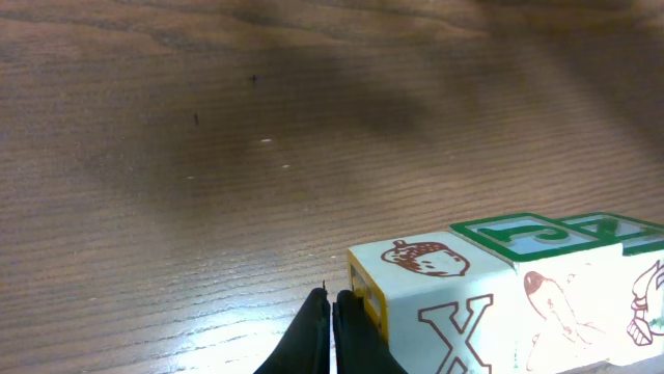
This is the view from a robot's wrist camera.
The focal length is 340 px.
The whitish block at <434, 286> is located 1.2 inches from the end effector's fingertips.
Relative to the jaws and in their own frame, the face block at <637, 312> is 3.5 inches to the right, 0.1 inches down and 0.1 inches forward.
